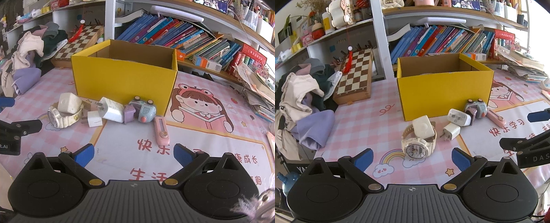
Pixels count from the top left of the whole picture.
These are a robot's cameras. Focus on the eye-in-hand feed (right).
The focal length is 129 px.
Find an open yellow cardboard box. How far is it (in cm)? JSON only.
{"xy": [444, 92], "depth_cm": 28.5}
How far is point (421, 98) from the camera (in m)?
0.290
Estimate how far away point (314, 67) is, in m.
0.394
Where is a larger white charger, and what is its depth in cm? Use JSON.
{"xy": [459, 117], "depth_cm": 25.8}
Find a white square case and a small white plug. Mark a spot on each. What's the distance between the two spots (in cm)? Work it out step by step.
White square case: at (423, 127), depth ~ 23.2 cm
Small white plug: at (451, 131), depth ~ 25.3 cm
Offset across the image ~ 6.0 cm
Depth offset = 25.3 - 23.2 = 2.1 cm
Total distance = sqrt(offset across the image**2 + depth offset**2) = sqrt(6.0**2 + 2.1**2) = 6.4 cm
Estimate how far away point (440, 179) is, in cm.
20.3
